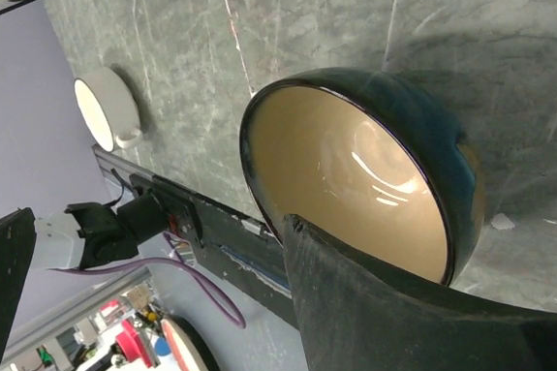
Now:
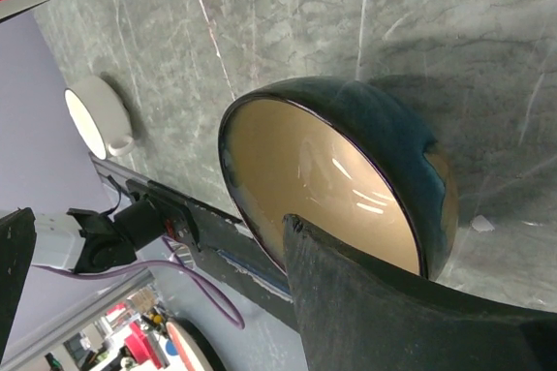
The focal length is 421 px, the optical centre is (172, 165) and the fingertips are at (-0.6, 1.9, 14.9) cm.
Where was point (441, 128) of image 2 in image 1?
[468, 124]
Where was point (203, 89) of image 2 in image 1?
[219, 82]
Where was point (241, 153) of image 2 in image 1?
[261, 144]
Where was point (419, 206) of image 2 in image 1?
[451, 199]
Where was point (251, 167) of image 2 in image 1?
[269, 158]
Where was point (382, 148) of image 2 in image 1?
[414, 138]
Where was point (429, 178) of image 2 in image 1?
[462, 170]
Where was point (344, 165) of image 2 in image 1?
[364, 159]
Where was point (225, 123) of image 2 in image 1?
[249, 111]
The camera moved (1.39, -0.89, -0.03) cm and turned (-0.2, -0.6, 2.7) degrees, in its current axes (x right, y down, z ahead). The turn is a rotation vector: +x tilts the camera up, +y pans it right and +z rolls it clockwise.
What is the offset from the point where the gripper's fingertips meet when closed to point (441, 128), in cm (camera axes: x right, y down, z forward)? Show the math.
In image 1: (468, 124)
Lens distortion: small
Corrected for the turn = (468, 124) rotated by (0.2, 0.6, -2.7) degrees = (472, 108)
Parallax in x = 472 - 441 = 31 px
Pixels from centre = 472 - 172 = 300 px
Depth = (focal length * move right - pixels from centre * move ahead) / parallax = (421 * 1.39 - 300 * (-0.03)) / 31 = (585.19 - (-9)) / 31 = 594.19 / 31 = 19.2 cm
Right of the camera = (x - centre x) * depth / focal length = (441 - 172) * 19.2 / 421 = 12.3 cm
Down from the camera = (y - centre y) * depth / focal length = (128 - 165) * 19.2 / 421 = -1.7 cm
Offset = (right, down, depth) - fingertips = (12.3, -1.7, 19.2) - (-0.6, 1.9, 14.9) = (12.9, -3.6, 4.3) cm
Would the fingertips close on that exact spot? no
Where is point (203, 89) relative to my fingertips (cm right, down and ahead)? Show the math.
In image 1: (219, 82)
Lens distortion: small
Corrected for the turn = (219, 82) rotated by (0.2, 0.6, -2.7) degrees = (219, 78)
Parallax in x = 219 - 203 = 16 px
Pixels from centre = 219 - 172 = 47 px
Depth = (focal length * move right - pixels from centre * move ahead) / parallax = (421 * 1.39 - 47 * (-0.03)) / 16 = (585.19 - (-1.41)) / 16 = 586.6 / 16 = 36.7 cm
Right of the camera = (x - centre x) * depth / focal length = (203 - 172) * 36.7 / 421 = 2.7 cm
Down from the camera = (y - centre y) * depth / focal length = (89 - 165) * 36.7 / 421 = -6.6 cm
Offset = (right, down, depth) - fingertips = (2.7, -6.6, 36.7) - (-0.6, 1.9, 14.9) = (3.3, -8.5, 21.8) cm
Would the fingertips close on that exact spot? no
